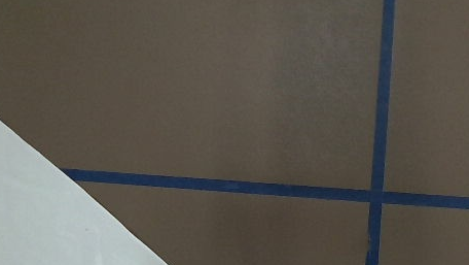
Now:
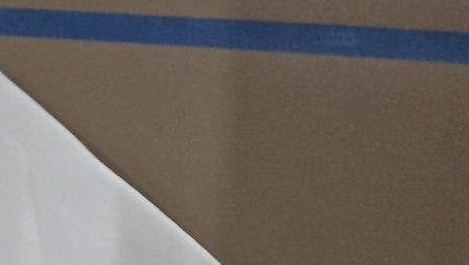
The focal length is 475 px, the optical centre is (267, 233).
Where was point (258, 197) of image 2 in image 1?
[197, 248]
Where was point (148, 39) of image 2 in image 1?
[154, 184]
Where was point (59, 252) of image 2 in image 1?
out of view
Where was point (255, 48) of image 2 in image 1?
[198, 189]
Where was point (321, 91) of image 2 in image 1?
[223, 205]
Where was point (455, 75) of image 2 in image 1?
[276, 200]
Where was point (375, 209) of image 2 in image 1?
[245, 253]
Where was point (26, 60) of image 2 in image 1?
[103, 192]
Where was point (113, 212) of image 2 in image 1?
[136, 255]
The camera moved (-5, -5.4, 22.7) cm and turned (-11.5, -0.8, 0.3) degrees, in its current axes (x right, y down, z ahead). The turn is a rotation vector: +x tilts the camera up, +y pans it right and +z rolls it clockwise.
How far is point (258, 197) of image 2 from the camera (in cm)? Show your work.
In image 1: (197, 248)
Lens distortion: small
Without the rotation = (197, 248) rotated by (11.5, 0.8, -0.3) degrees = (203, 152)
Disparity in x = 203 - 258 = -55 px
Pixels from centre = 203 - 267 = -64 px
Depth = (focal length · move right - pixels from centre · move ahead) / disparity = (475 · (-5) - (-64) · 22.7) / (-55) = (-2375 - (-1452.8)) / (-55) = -922.2 / (-55) = 16.8 cm
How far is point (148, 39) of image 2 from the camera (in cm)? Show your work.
In image 1: (154, 184)
Lens distortion: small
Without the rotation = (154, 184) rotated by (11.5, 0.8, -0.3) degrees = (156, 85)
Disparity in y = 85 - 39 = 46 px
Pixels from centre = 85 - 233 = -148 px
Depth = (focal length · move down - pixels from centre · move ahead) / disparity = (475 · (-5.4) - (-148) · 22.7) / 46 = (-2565 - (-3359.6)) / 46 = 794.6 / 46 = 17.3 cm
